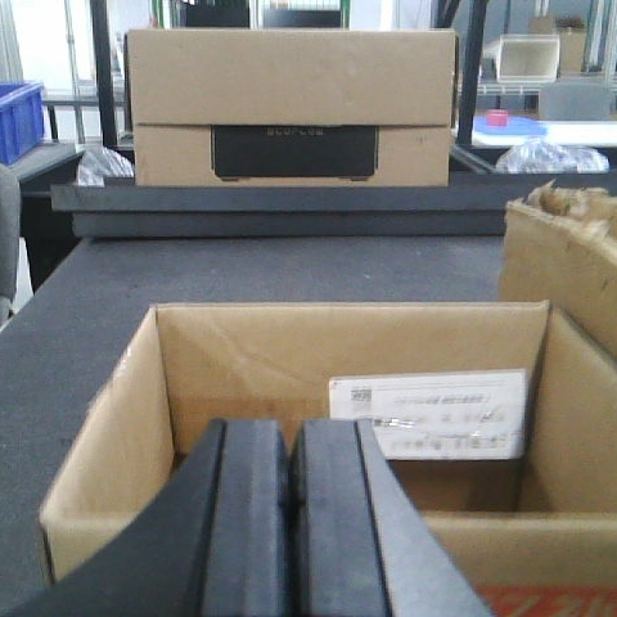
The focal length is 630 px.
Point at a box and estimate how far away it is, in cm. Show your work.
Pixel: (242, 108)
Edges: (133, 107), (451, 107)
Span in the image = 451 - 133 = 318 px
Real span ≈ 47.2 cm
Distance = focal length * real span / span in the image = 630 * 47.2 / 318 = 93.5 cm
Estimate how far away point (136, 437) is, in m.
0.279
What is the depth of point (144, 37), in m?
0.893
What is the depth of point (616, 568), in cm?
19.1
